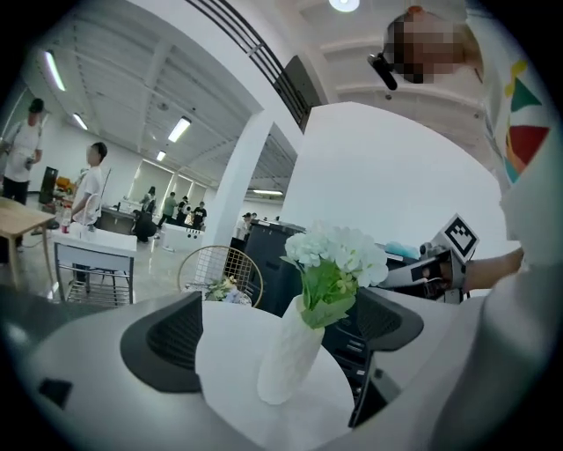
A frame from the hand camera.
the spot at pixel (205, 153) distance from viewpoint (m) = 3.15
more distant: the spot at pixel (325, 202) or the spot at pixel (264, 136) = spot at pixel (325, 202)
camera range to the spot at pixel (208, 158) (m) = 3.27
